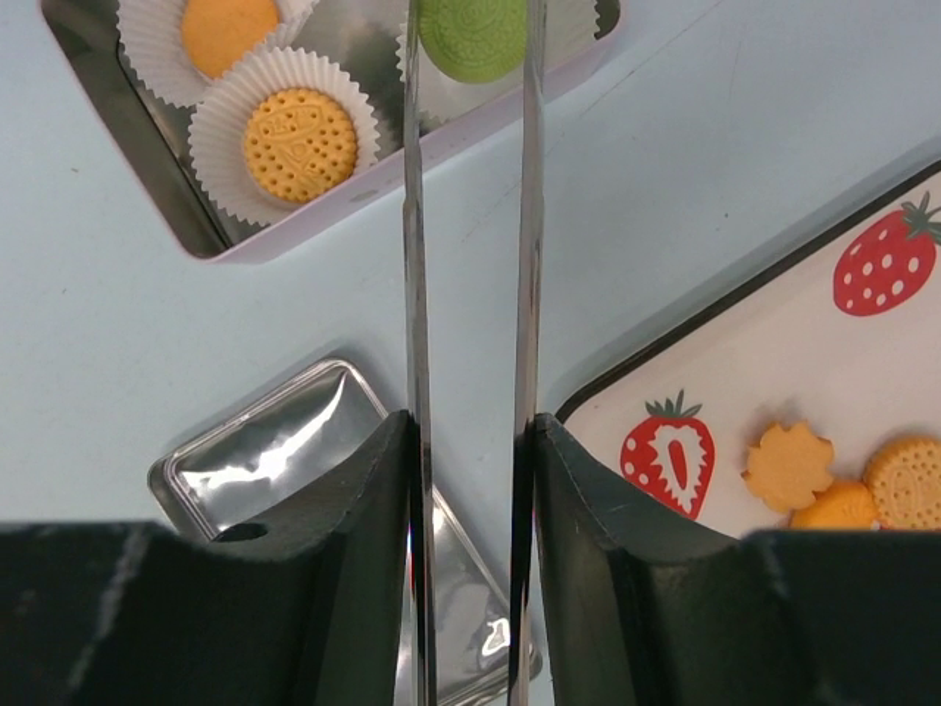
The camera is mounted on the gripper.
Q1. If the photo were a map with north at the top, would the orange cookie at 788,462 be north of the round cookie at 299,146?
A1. no

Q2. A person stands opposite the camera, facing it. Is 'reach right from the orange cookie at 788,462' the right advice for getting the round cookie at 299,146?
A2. yes

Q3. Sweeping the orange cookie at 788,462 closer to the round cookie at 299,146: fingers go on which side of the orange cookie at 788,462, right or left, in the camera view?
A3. right

